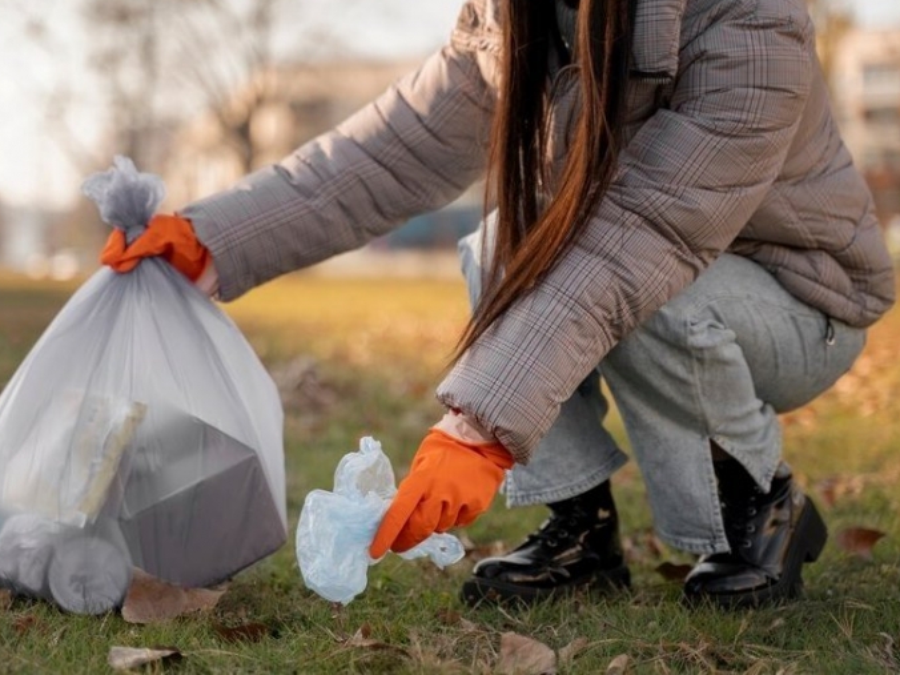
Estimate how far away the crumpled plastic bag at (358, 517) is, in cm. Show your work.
Opposite edges: (361, 437), (461, 560)
Real size ≈ 18.7 cm
Size in the image = √((461 − 361)² + (560 − 437)²) = 159 px
Focal length ≈ 2410 px
Distance from the camera = focal length × real size / size in the image = 2410 × 18.7 / 159 = 283.4 cm
